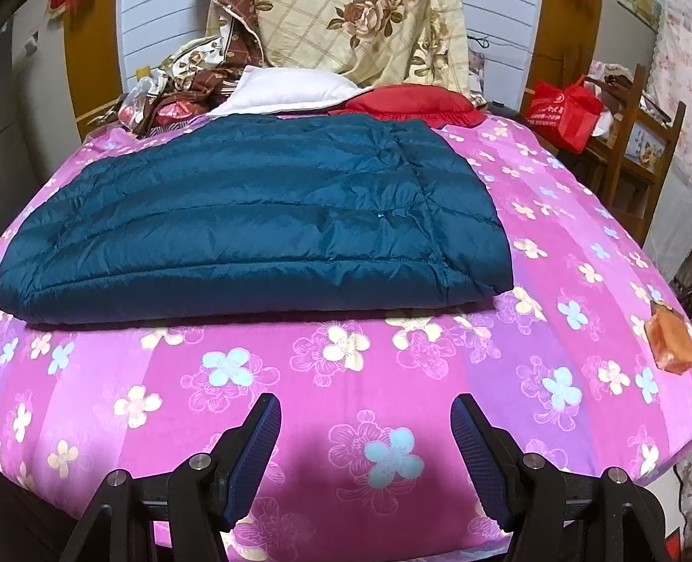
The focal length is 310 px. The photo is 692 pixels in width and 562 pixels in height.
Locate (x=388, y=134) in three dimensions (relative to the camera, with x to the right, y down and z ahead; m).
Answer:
(0.048, -0.175, 0.335)

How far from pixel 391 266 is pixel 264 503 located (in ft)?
0.575

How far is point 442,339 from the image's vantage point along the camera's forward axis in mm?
230

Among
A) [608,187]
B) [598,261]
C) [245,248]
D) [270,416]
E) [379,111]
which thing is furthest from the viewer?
[608,187]

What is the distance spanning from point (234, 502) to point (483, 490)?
70mm

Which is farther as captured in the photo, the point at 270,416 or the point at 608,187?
the point at 608,187

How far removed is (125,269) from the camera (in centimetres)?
19.2

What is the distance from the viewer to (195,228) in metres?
0.203

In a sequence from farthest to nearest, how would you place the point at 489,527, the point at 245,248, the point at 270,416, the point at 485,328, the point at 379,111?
the point at 379,111
the point at 485,328
the point at 245,248
the point at 489,527
the point at 270,416

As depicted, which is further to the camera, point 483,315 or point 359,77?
point 359,77

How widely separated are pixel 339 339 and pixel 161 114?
1.018 meters

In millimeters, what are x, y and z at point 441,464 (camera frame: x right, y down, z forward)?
(59, 113, 160)

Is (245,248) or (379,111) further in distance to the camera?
(379,111)

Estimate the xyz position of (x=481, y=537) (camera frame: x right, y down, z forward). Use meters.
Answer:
(0.080, 0.150, 0.123)

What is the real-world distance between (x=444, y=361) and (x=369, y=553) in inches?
5.70

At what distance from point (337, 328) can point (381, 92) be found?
26.42 inches

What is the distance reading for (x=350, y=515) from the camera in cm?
13.9

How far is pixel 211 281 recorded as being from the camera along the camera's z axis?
0.655 feet

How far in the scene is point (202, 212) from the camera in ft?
0.706

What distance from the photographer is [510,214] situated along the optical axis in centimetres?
38.4

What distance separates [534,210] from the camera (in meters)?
0.407

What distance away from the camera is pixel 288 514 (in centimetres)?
13.9

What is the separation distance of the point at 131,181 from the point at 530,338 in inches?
16.54
